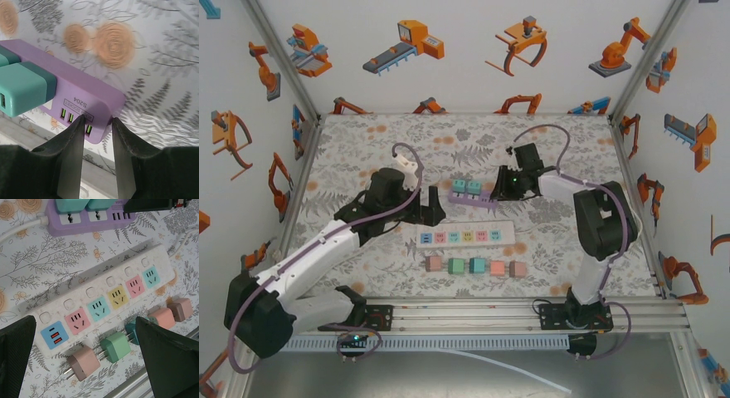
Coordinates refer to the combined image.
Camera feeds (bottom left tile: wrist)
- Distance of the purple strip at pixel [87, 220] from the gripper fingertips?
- From the end effector fingertips to the purple strip at pixel [87, 220] it is 18.4 centimetres.
